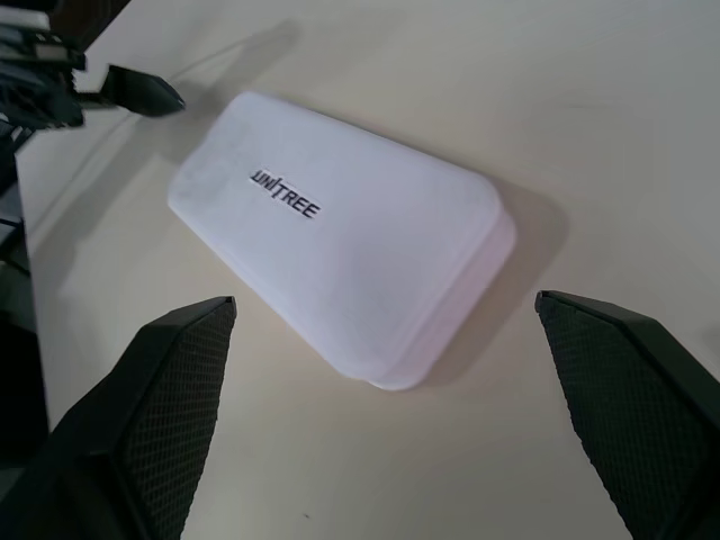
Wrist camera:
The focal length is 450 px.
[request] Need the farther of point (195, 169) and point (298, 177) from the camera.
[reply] point (195, 169)
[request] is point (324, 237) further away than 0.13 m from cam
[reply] yes
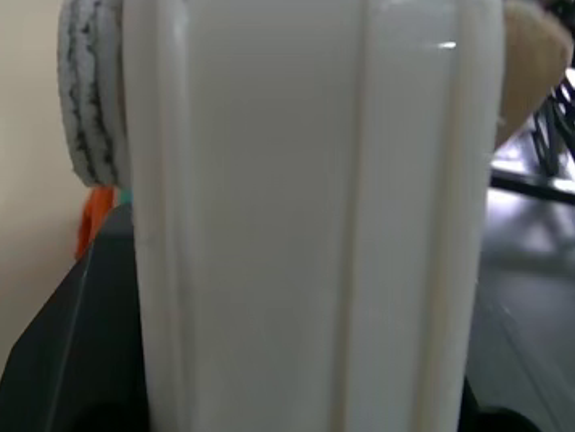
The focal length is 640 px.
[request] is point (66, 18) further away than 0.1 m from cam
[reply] no
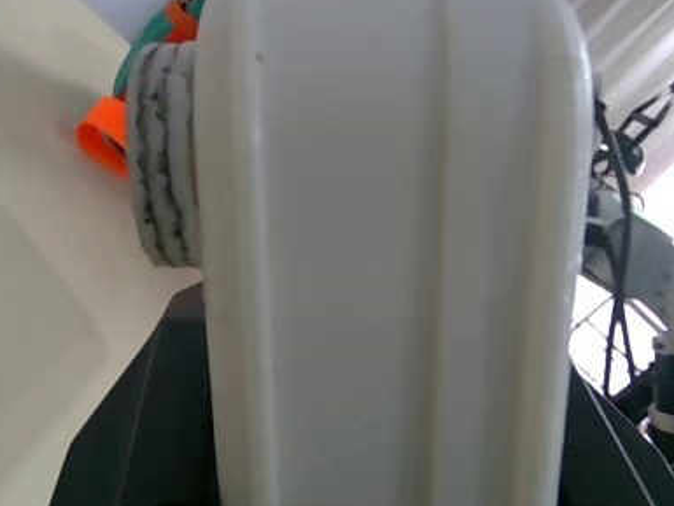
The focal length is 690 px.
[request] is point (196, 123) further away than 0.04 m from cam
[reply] yes
